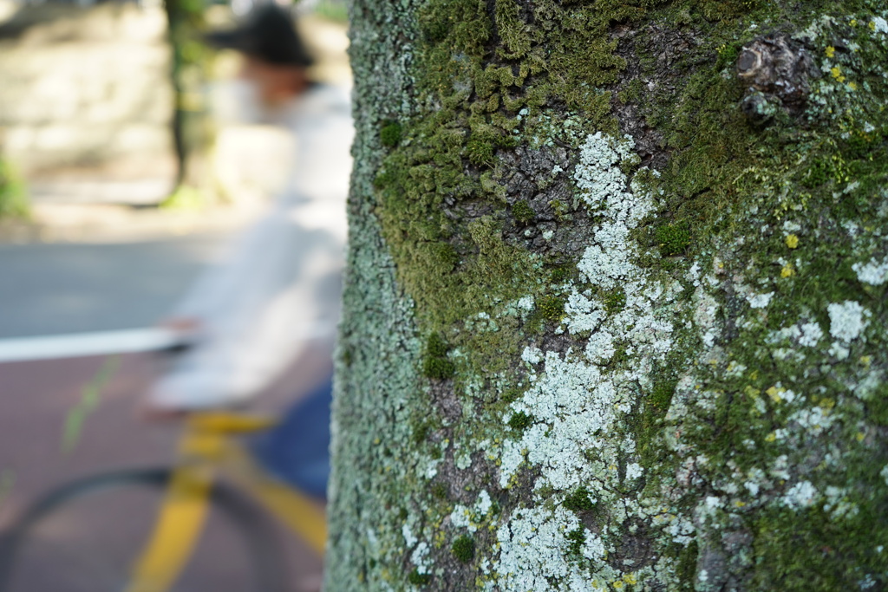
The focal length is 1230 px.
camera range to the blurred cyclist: 254 cm
